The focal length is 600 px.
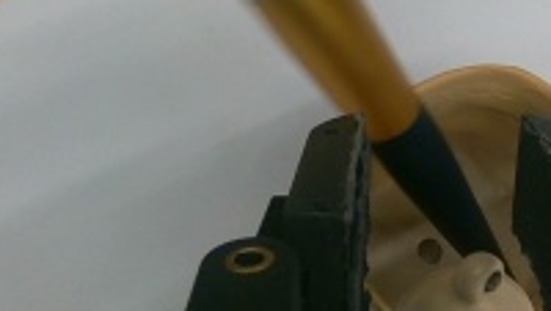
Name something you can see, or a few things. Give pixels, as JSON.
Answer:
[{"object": "make-up brush", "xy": [340, 50]}]

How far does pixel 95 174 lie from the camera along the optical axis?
0.767 feet

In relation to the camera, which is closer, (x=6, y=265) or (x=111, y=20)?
(x=6, y=265)

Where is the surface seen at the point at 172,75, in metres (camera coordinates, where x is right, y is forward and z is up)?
(-0.039, 0.244, 0.031)

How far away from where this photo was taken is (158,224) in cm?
22.6

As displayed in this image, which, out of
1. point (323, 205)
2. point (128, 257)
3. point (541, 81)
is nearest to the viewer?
point (323, 205)

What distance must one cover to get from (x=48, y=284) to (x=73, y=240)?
1.6 cm

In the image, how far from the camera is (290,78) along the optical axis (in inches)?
9.47

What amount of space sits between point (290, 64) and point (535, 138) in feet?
0.513

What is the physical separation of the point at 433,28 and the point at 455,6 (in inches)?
0.60

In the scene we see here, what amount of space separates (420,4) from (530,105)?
10.7 cm

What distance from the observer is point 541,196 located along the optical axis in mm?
89

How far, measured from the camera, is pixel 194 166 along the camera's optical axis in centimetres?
23.2

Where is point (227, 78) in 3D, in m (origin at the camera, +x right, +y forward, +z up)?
(-0.018, 0.242, 0.031)

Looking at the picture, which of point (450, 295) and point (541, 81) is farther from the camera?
point (541, 81)

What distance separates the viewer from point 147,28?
25.1 centimetres

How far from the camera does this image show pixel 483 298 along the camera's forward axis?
0.107 meters

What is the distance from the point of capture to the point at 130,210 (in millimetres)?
228
